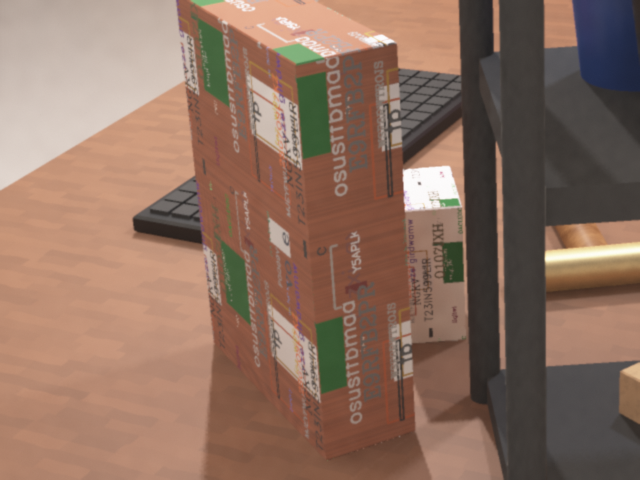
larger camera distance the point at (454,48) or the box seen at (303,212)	the point at (454,48)
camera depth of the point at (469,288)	33 inches
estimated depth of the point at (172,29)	146 inches
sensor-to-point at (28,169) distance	116 inches
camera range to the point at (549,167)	26 inches
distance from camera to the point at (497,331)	34 inches
